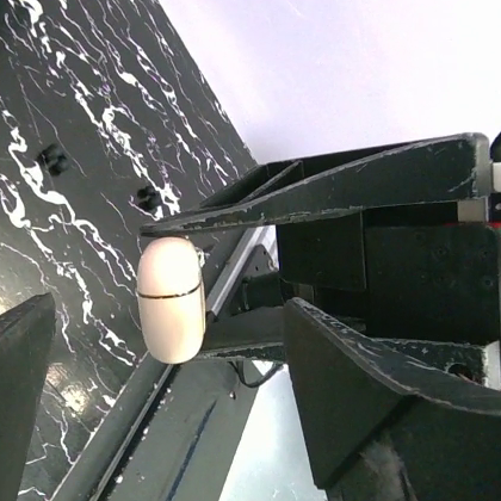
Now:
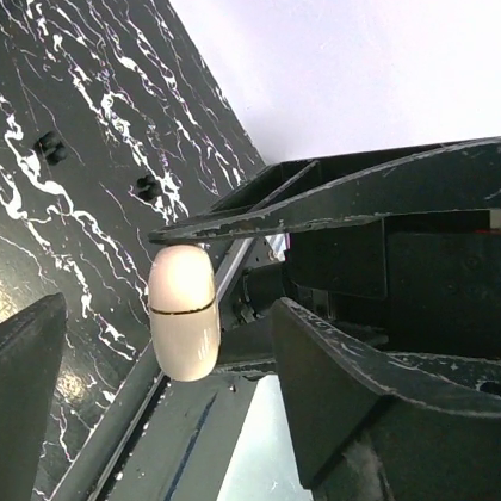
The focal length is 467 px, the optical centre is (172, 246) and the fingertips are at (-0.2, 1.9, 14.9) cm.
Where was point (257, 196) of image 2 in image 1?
[242, 193]
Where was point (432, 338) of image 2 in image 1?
[406, 325]
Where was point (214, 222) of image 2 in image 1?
[199, 216]
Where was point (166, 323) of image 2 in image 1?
[153, 307]
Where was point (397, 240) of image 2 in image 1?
[374, 234]
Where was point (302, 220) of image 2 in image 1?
[282, 213]
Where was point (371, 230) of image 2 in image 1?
[349, 225]
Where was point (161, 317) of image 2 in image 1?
[148, 301]
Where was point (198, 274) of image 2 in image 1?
[185, 262]
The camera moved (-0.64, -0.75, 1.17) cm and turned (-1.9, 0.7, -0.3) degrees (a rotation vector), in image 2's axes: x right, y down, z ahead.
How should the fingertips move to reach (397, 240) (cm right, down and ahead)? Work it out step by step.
Same point in image 1: (374, 234)
Lens distortion: small
Without the rotation = (374, 234) rotated by (1.9, -0.7, 0.3) degrees = (368, 220)
Disparity in x = 368 − 397 = -29 px
Pixels from centre = 368 − 172 = 196 px
Depth = (focal length × move right − pixels from centre × move ahead) / disparity = (467 × (-0.64) − 196 × 1.17) / (-29) = (-298.88 − 229.32) / (-29) = -528.2 / (-29) = 18.2 cm
Right of the camera = (x − centre x) × depth / focal length = (397 − 172) × 18.2 / 467 = 8.8 cm
Down from the camera = (y − centre y) × depth / focal length = (240 − 246) × 18.2 / 467 = -0.2 cm
Offset = (right, down, depth) − fingertips = (8.8, -0.2, 18.2) − (-0.2, 1.9, 14.9) = (9.0, -2.1, 3.3) cm
Between the fingers? no
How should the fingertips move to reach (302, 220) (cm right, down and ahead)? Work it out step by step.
Same point in image 1: (282, 213)
Lens distortion: small
Without the rotation = (282, 213) rotated by (1.9, -0.7, 0.3) degrees = (277, 198)
Disparity in x = 277 − 302 = -25 px
Pixels from centre = 277 − 172 = 105 px
Depth = (focal length × move right − pixels from centre × move ahead) / disparity = (467 × (-0.64) − 105 × 1.17) / (-25) = (-298.88 − 122.85) / (-25) = -421.73 / (-25) = 16.9 cm
Right of the camera = (x − centre x) × depth / focal length = (302 − 172) × 16.9 / 467 = 4.7 cm
Down from the camera = (y − centre y) × depth / focal length = (220 − 246) × 16.9 / 467 = -0.9 cm
Offset = (right, down, depth) − fingertips = (4.7, -0.9, 16.9) − (-0.2, 1.9, 14.9) = (4.9, -2.8, 2.0) cm
Between the fingers? no
